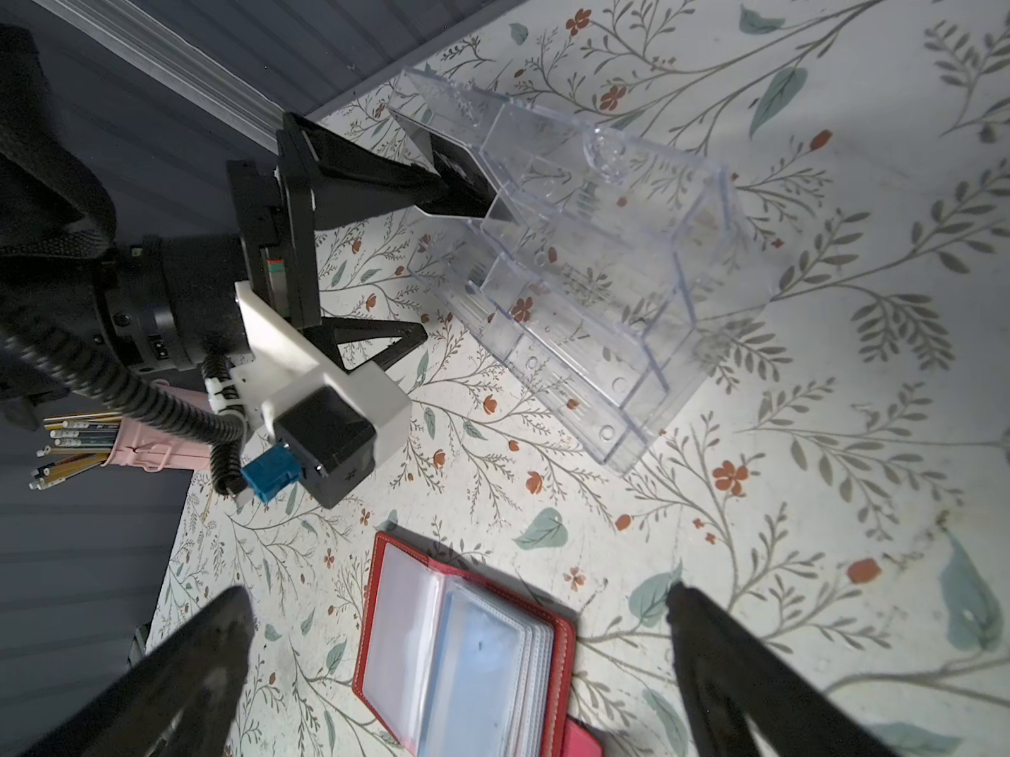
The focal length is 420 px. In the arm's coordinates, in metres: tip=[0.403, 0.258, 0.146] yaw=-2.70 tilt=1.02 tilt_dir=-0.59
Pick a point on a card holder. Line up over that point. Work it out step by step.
Card holder: pixel (471, 655)
Where the gripper would land: (662, 579)
Offset right in the image ≈ -0.105 m
Offset up in the image ≈ -0.041 m
Image right, in the arm's axes = (cos(yaw), sin(yaw)) = (cos(-2.70), sin(-2.70)) = (-0.904, -0.427)
Image up, in the arm's axes = (-sin(yaw), cos(yaw)) = (0.427, -0.904)
Move = offset right × image right + offset up × image up = -0.105 × (-0.904, -0.427) + (-0.041) × (0.427, -0.904) = (0.077, 0.082) m
Goal = tip + move = (0.403, 0.258) + (0.077, 0.082) = (0.480, 0.340) m
Distance to move = √(0.077² + 0.082²) = 0.112 m
Lined up before the move (within 0.02 m)? 0.112 ≥ 0.02, so no
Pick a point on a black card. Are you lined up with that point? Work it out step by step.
Black card: pixel (451, 164)
Where the gripper would land: (662, 579)
Offset right in the image ≈ -0.048 m
Offset up in the image ≈ 0.182 m
Image right, in the arm's axes = (cos(yaw), sin(yaw)) = (cos(-2.70), sin(-2.70)) = (-0.904, -0.427)
Image up, in the arm's axes = (-sin(yaw), cos(yaw)) = (0.427, -0.904)
Move = offset right × image right + offset up × image up = -0.048 × (-0.904, -0.427) + 0.182 × (0.427, -0.904) = (0.121, -0.144) m
Goal = tip + move = (0.403, 0.258) + (0.121, -0.144) = (0.524, 0.114) m
Distance to move = √(0.121² + (-0.144)²) = 0.188 m
Lined up (within 0.02 m)? 0.188 ≥ 0.02, so no
